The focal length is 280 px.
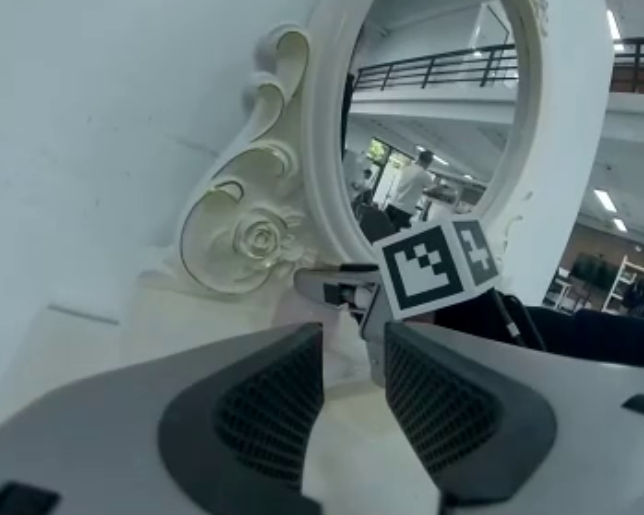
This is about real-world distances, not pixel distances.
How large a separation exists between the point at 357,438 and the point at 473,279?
27.3 centimetres

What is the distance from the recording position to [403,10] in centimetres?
26.9

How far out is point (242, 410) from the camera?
0.078m

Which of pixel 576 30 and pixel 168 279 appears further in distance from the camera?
pixel 576 30

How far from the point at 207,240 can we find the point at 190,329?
9.5 centimetres

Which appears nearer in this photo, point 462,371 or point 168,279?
point 462,371

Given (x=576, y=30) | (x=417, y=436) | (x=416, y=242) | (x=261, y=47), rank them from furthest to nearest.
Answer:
(x=576, y=30) > (x=261, y=47) > (x=416, y=242) > (x=417, y=436)

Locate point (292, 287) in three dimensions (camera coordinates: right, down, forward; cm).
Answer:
(-3.7, 3.7, 35.8)

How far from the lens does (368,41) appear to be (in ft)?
0.899

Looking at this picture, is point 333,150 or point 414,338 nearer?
point 414,338

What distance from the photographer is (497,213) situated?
1.618 feet

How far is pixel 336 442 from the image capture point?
0.327m

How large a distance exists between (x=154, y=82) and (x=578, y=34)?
96.4cm

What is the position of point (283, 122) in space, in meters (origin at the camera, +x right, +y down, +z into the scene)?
(-0.045, -0.141, 0.273)

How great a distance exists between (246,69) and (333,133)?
0.121m

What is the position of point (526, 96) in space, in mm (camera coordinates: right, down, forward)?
(435, -324, 424)

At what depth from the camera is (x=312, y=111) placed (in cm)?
27.0

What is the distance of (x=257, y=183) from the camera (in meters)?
0.296

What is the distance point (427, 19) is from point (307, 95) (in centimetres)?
24.3

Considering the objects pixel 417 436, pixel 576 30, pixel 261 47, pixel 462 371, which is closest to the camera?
pixel 462 371

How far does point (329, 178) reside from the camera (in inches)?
12.30

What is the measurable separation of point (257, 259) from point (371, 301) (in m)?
0.143

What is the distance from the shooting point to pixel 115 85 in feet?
0.728
